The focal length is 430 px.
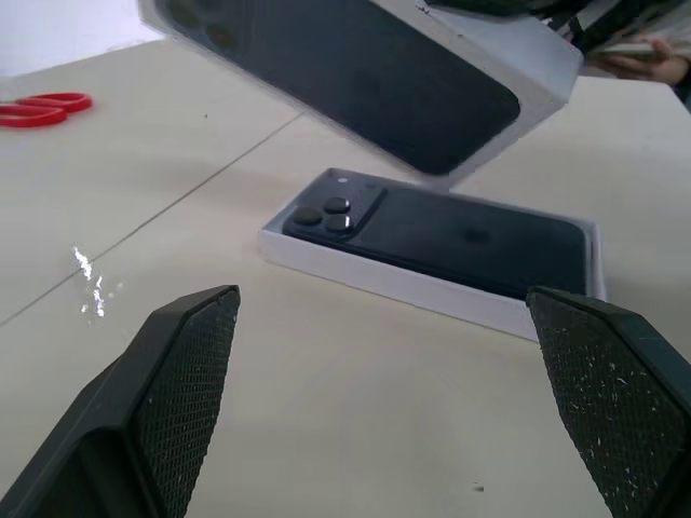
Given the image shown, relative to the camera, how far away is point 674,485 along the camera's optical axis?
0.058 metres

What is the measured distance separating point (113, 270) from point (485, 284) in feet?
0.648

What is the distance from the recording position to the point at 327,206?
0.234m

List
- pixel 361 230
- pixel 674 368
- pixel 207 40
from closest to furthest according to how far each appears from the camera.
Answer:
1. pixel 674 368
2. pixel 207 40
3. pixel 361 230

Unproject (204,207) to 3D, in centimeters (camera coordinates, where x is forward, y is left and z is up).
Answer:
(28.9, 9.7, 3.7)

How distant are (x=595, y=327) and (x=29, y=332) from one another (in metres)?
0.233

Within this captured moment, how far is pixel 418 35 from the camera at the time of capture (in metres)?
0.119

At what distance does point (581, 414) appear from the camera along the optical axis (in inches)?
3.19

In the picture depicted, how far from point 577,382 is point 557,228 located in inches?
6.41

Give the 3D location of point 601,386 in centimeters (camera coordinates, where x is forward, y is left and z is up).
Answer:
(7.4, -4.5, -2.2)

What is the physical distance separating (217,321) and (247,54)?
0.321 feet

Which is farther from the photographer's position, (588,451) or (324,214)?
(324,214)

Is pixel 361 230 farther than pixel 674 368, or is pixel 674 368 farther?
pixel 361 230

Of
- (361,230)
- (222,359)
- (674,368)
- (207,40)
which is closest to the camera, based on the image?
(674,368)

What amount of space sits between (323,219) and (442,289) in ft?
0.246

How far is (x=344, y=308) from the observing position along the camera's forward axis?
0.209m

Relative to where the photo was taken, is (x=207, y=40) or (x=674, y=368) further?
(x=207, y=40)

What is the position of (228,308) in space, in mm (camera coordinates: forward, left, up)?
(97, 27, -11)

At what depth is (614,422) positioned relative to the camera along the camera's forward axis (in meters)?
0.071

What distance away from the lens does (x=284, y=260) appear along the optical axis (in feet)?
0.758

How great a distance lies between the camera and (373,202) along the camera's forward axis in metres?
0.243

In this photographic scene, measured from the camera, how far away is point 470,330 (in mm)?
198
